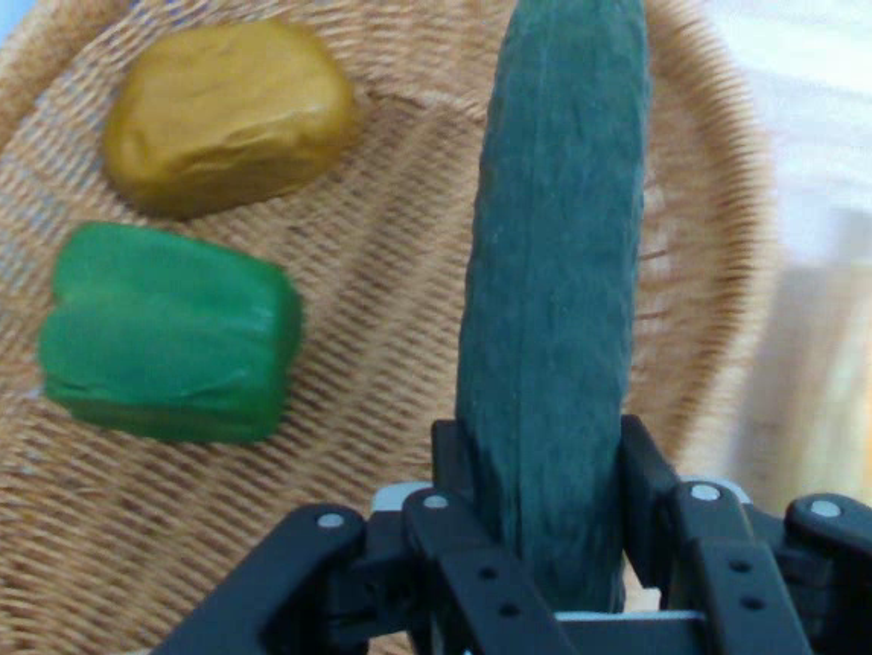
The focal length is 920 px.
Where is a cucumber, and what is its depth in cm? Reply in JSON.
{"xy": [554, 291], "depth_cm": 17.0}
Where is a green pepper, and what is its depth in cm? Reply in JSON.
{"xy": [169, 352], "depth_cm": 29.6}
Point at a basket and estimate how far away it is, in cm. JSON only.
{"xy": [358, 459], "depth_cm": 33.5}
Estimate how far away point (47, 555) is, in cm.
33.2
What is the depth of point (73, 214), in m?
0.363
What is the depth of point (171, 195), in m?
0.351
